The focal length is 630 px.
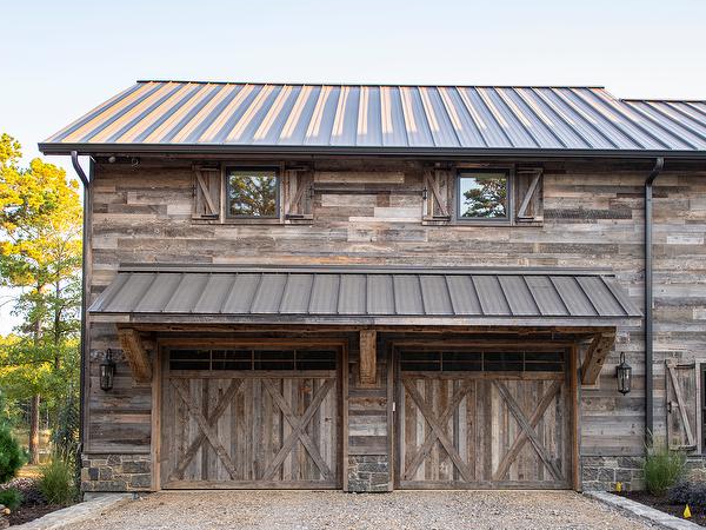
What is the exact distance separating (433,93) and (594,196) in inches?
193

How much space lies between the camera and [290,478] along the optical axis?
9.63 meters

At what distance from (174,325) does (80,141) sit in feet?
10.6

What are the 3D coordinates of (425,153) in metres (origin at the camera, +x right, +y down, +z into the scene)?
(1.11, -1.69, 9.55)

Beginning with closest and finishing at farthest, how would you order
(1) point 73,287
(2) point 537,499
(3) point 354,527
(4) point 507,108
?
(3) point 354,527
(2) point 537,499
(4) point 507,108
(1) point 73,287

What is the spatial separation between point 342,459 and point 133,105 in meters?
7.46

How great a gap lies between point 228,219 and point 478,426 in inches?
198

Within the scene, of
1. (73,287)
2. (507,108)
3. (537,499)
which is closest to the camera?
(537,499)

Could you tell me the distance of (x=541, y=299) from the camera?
8.84 m

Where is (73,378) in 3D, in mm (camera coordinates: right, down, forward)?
(-8593, 3512, 19894)

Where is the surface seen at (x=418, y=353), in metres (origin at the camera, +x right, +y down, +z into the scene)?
(1.02, 1.39, 9.75)

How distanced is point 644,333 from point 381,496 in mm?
4757

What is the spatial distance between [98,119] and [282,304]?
497 cm

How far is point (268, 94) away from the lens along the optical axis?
1295 cm

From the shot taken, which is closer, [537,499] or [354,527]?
[354,527]

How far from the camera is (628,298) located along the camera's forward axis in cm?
933

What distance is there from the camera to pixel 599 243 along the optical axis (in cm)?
975

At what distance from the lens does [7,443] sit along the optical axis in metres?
8.89

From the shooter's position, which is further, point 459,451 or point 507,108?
point 507,108

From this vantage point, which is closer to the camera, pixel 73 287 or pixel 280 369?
pixel 280 369

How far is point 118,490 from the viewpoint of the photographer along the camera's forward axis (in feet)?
31.0

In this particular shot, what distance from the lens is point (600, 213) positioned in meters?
9.80

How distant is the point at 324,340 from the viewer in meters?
9.67
